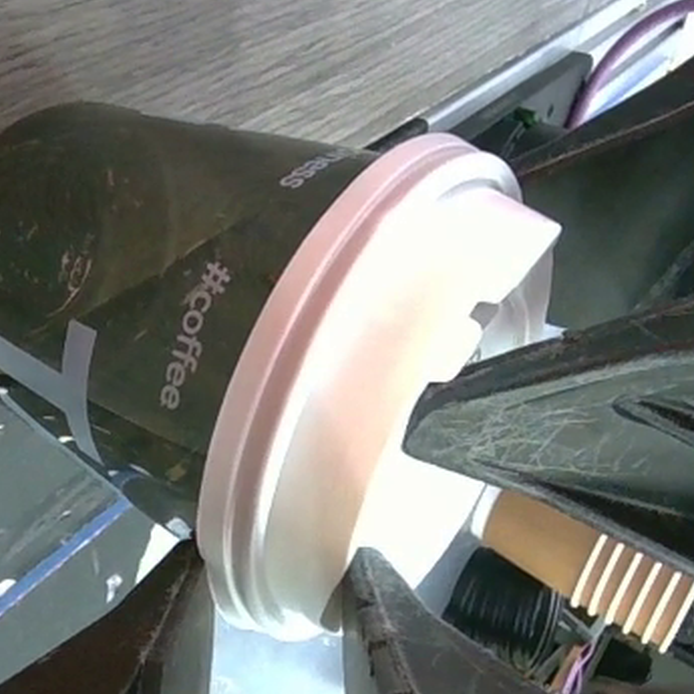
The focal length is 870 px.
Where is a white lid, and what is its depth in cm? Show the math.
Position in the image: (425, 256)
Endpoints: (276, 634), (472, 147)
Size in pixels = sqrt((472 - 276)**2 + (634 - 147)**2) = 525 px
Real size ~ 7.8 cm
Distance = focal length * real size / size in pixels = 870 * 7.8 / 525 = 12.9 cm
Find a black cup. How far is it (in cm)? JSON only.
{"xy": [127, 218], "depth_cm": 13.8}
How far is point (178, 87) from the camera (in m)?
0.209
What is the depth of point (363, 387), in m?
0.117
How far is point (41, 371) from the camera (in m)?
0.148
